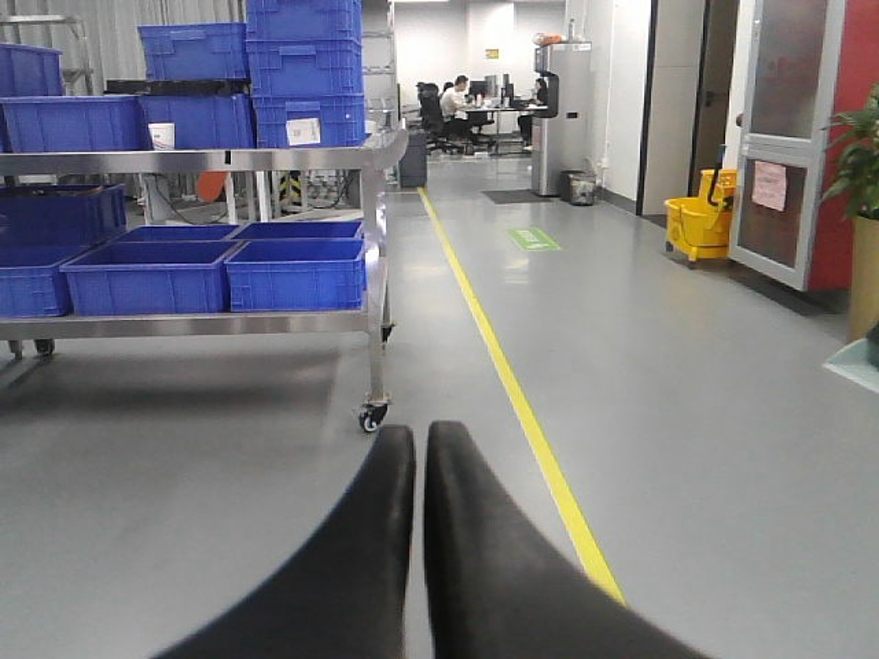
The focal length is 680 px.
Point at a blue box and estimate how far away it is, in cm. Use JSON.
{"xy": [124, 278], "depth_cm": 198.2}
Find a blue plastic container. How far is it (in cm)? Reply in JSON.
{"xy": [202, 51], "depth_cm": 197.0}
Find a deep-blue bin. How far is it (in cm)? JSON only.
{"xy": [35, 291], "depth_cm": 201.6}
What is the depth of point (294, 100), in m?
1.970
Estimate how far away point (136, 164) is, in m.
1.842
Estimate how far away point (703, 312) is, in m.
3.121
